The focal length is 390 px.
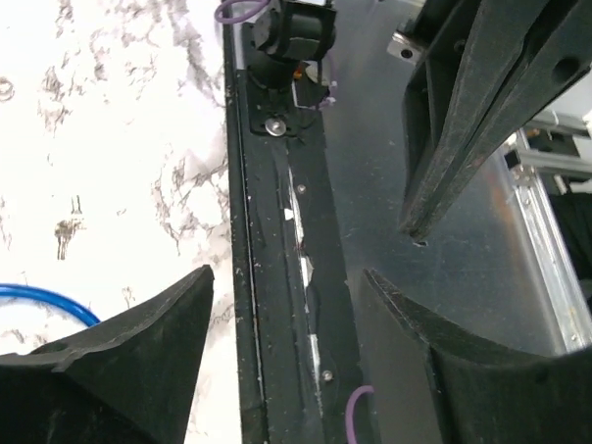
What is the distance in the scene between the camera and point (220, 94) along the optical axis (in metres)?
0.54

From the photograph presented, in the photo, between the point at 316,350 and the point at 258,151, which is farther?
the point at 258,151

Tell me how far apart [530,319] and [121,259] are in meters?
0.60

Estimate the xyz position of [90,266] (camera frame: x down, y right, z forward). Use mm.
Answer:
(46, -212, 397)

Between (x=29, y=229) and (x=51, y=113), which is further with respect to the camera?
(x=51, y=113)

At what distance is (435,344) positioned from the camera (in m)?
0.07

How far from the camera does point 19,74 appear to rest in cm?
44.6

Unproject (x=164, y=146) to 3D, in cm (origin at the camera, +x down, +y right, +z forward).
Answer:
(-9.3, -16.3, 47.8)

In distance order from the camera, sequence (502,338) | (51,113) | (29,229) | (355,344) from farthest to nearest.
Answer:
(502,338)
(51,113)
(29,229)
(355,344)

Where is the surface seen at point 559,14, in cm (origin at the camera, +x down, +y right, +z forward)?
(-7.0, 8.9, 12.9)

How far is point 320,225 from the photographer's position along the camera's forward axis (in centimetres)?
51.5

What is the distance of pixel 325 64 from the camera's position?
2.080 ft

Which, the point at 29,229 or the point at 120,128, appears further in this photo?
the point at 120,128

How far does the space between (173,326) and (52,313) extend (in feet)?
1.16

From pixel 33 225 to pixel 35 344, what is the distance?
0.389 ft

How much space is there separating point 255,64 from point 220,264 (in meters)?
0.29

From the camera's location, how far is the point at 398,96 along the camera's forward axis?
0.67 metres

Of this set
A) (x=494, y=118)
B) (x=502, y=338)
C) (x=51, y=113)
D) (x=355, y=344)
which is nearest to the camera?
(x=355, y=344)

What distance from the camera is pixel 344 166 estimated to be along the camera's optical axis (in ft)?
1.87

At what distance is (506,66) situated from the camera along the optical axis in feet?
0.44

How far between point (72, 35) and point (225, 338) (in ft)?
1.76

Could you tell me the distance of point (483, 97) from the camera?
0.456 ft

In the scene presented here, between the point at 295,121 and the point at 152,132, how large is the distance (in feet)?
0.65
